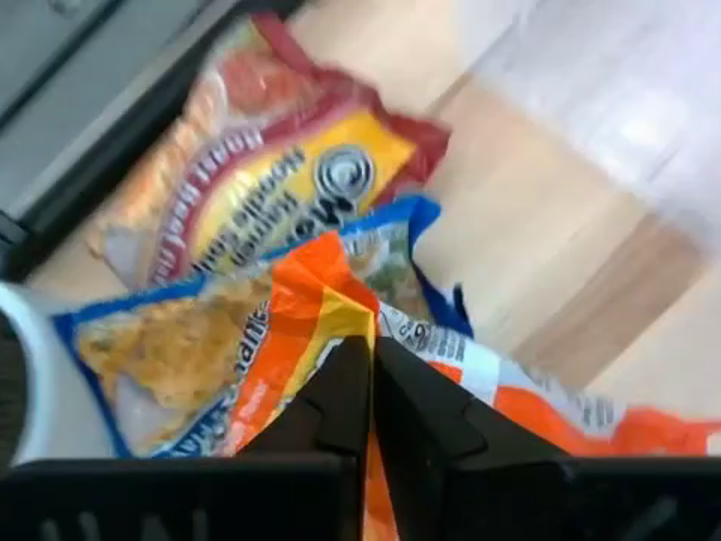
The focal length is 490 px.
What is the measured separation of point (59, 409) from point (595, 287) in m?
0.209

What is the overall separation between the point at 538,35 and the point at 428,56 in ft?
0.170

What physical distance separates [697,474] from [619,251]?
19.1cm

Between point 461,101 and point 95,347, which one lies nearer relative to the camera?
point 95,347

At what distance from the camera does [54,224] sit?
254 mm

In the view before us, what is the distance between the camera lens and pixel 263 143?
0.659 ft

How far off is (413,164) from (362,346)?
0.390 feet

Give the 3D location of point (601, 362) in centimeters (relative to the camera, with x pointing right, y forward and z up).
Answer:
(9.5, 19.8, -3.6)

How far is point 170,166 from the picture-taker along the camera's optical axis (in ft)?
0.680

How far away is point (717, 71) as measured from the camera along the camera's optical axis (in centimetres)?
21.8

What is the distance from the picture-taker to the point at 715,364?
19.0cm

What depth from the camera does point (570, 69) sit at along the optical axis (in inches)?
9.08

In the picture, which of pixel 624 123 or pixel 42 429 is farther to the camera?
pixel 624 123

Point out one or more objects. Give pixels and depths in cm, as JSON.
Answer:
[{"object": "red-and-yellow packet", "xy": [268, 143], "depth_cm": 20.1}, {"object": "yellow-and-blue packet", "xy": [177, 338], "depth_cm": 16.8}]

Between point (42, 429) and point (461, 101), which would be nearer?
point (42, 429)

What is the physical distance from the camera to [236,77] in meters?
0.211

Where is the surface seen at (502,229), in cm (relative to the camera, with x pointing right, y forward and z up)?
(6.2, 21.9, 1.8)

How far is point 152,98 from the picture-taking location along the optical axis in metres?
0.259
